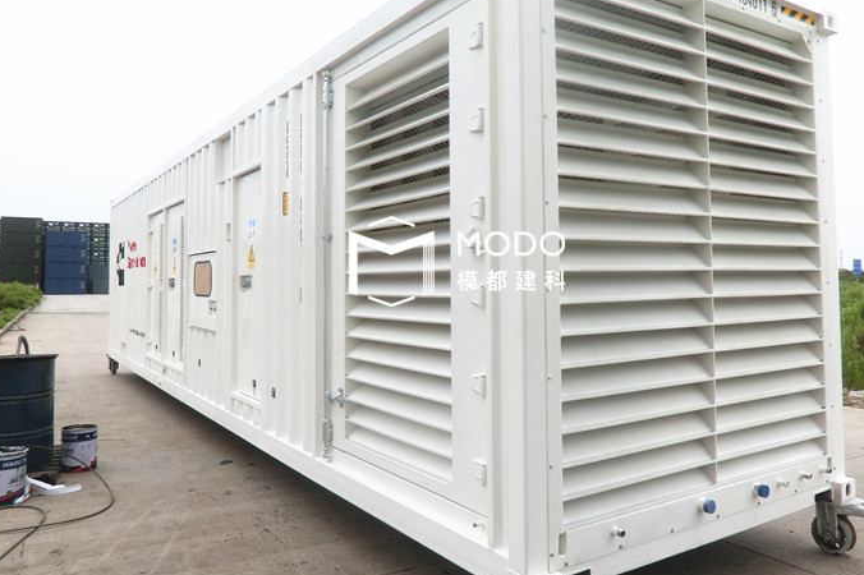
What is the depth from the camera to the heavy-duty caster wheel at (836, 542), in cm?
420.4
